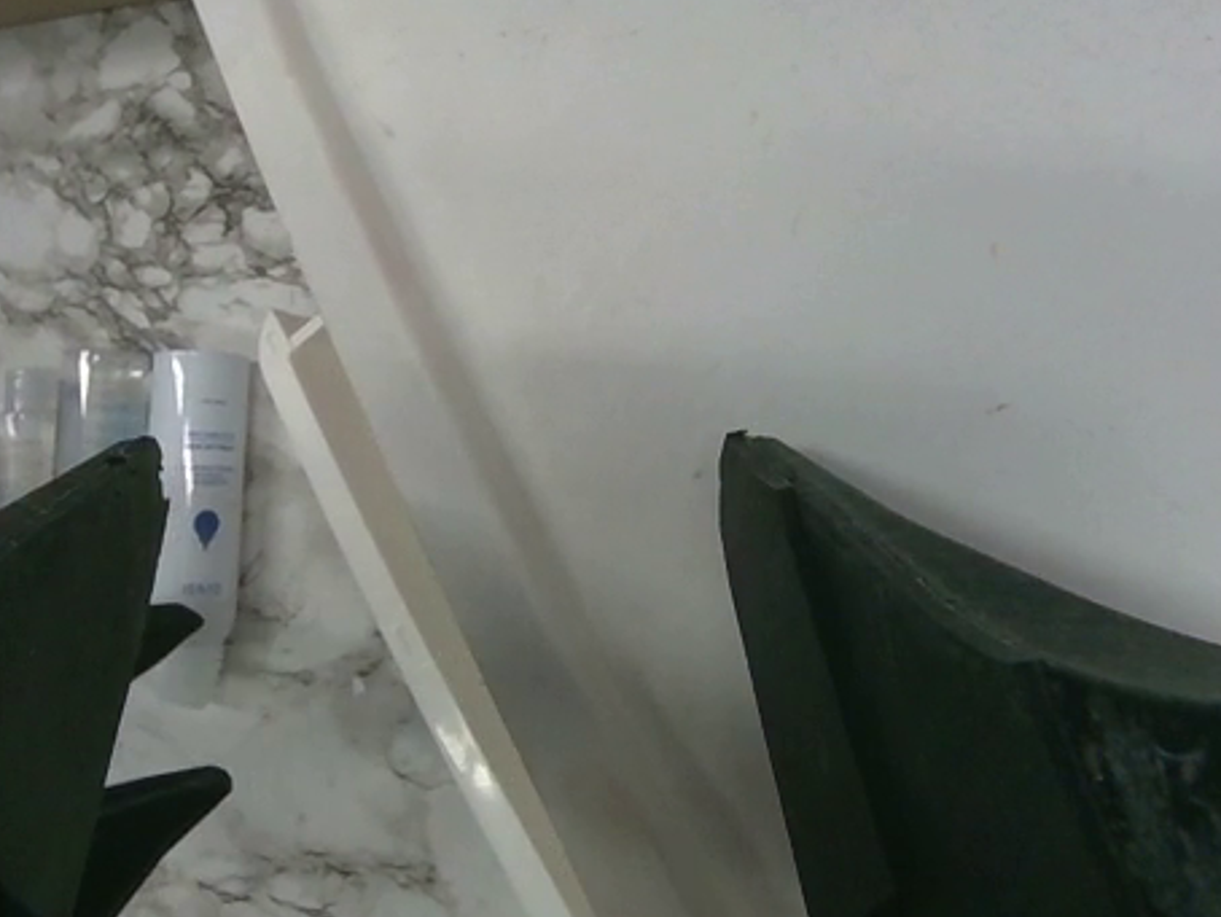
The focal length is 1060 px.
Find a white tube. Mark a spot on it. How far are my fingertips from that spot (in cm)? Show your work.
Where the fingertips would meet: at (445, 463), depth ≈ 14.9 cm
White tube: at (200, 391), depth ≈ 46.8 cm
Ahead = object depth − fingertip depth = 46.8 − 14.9 = 31.9 cm
Right of the fingertips ≈ -12.1 cm
Down from the fingertips ≈ 1.0 cm
Straight-line distance = √(ahead² + right² + down²) = √(31.9² + (-12.1)² + 1.0²) = 34.1 cm
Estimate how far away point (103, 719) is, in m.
0.125
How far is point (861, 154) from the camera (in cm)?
15.1
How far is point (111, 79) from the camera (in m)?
0.580
